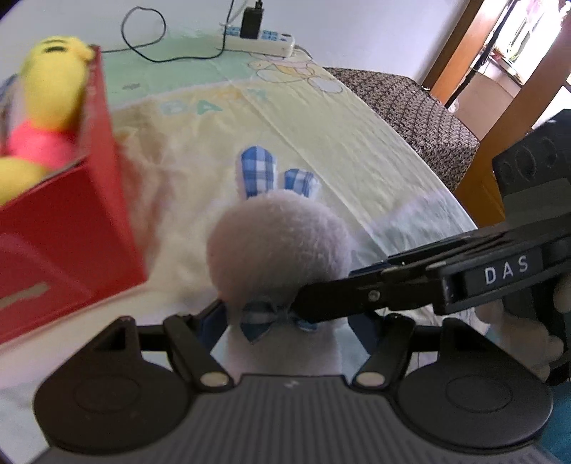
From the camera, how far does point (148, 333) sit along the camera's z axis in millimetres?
82

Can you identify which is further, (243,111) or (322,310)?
(243,111)

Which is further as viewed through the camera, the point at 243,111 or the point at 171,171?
the point at 243,111

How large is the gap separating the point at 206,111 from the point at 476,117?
93.26 inches

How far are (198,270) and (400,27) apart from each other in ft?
3.518

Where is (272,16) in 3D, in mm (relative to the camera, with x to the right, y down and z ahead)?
(-59, -576, 511)

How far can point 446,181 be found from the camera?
3.030ft

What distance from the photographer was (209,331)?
0.106 m

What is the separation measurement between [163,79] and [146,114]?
10.7 centimetres

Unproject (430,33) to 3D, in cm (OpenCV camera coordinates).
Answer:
(58.6, -88.2, 76.8)

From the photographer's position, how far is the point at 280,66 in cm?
42.2

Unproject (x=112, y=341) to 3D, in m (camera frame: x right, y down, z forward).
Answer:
(-0.062, 0.035, 0.069)

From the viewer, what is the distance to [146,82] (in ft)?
1.033

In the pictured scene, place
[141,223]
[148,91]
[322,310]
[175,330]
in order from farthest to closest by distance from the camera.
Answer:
[148,91]
[141,223]
[322,310]
[175,330]

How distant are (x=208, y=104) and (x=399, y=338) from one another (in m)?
0.348

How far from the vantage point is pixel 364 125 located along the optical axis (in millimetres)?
372

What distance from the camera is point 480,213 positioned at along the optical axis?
3.770ft

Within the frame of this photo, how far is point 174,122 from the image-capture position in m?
0.278

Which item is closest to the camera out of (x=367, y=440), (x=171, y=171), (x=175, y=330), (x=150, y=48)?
(x=367, y=440)

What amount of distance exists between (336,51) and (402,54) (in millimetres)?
364

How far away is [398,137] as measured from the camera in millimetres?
384

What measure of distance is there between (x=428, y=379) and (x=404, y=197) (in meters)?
0.283

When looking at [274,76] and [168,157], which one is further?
[274,76]
